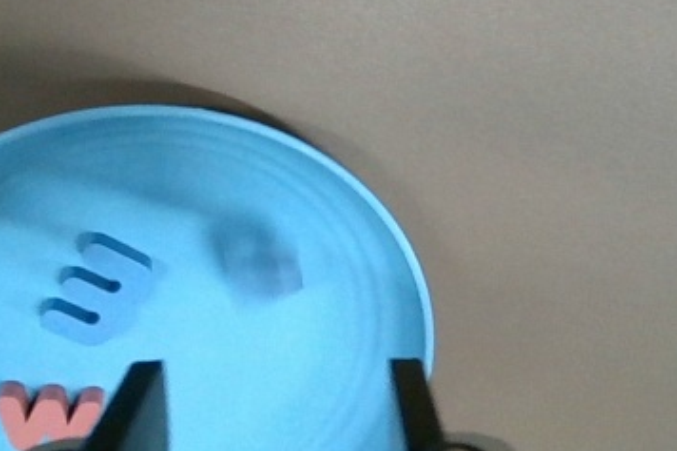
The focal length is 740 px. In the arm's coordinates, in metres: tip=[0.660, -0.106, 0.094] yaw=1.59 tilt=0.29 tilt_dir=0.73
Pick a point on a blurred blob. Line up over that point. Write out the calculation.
Blurred blob: pixel (259, 257)
Where the gripper would land: (239, 218)
Offset right in the image ≈ 0.006 m
Offset up in the image ≈ -0.017 m
Image right, in the arm's axes = (cos(yaw), sin(yaw)) = (cos(1.59), sin(1.59)) = (-0.019, 1.000)
Image up, in the arm's axes = (-sin(yaw), cos(yaw)) = (-1.000, -0.019)
Move = offset right · image right + offset up · image up = 0.006 · (-0.019, 1.000) + (-0.017) · (-1.000, -0.019) = (0.017, 0.006) m
New position = tip + move = (0.660, -0.106) + (0.017, 0.006) = (0.677, -0.100) m
Length of the move = √(0.017² + 0.006²) = 0.018 m
Lined up before moving (within 0.02 m)? 0.018 < 0.02, so yes
